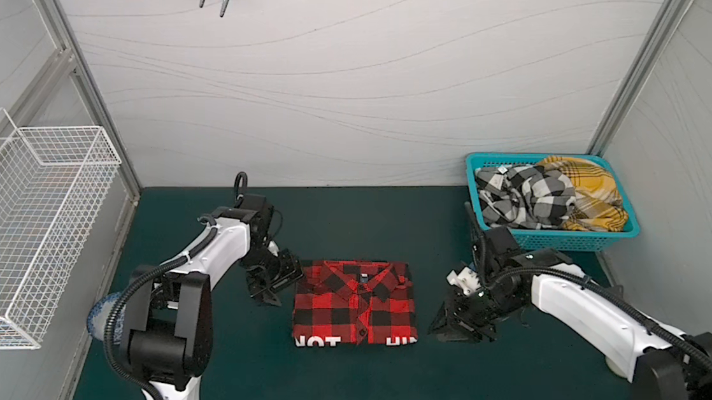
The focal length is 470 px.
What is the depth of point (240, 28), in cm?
92.3
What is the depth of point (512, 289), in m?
0.660
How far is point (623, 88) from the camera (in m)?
1.049
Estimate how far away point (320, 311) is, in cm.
97.1
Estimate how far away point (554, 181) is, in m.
1.089
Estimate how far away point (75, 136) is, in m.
0.784
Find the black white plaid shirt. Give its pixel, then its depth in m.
(551, 194), 1.065 m
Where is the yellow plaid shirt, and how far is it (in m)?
(598, 204), 1.070 m
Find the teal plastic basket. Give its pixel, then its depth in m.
(551, 201), 1.053 m
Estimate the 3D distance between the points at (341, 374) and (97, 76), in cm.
82.7
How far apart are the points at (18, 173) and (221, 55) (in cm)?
44.9
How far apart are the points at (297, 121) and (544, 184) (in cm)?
59.9
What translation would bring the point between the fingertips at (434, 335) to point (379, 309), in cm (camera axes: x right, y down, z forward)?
-9.2, -2.8, 10.6
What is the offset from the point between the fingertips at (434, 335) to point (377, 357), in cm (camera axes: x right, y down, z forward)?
-9.7, 6.4, 8.9
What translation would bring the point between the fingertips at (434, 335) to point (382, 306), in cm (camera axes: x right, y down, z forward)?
-8.3, -3.2, 12.3
